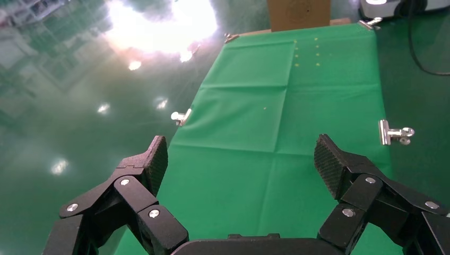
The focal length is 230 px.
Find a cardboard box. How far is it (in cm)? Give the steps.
Position in the image: (295, 14)
Endpoints: (269, 15), (330, 15)
Apparent size = 330 - 269 = 61 px
Physical size ~ 38.5 cm
Distance from the camera = focal length * physical size / apparent size = 230 * 38.5 / 61 = 145.2 cm
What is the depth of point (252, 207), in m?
0.537
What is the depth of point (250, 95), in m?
0.773
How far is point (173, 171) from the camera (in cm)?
64.3
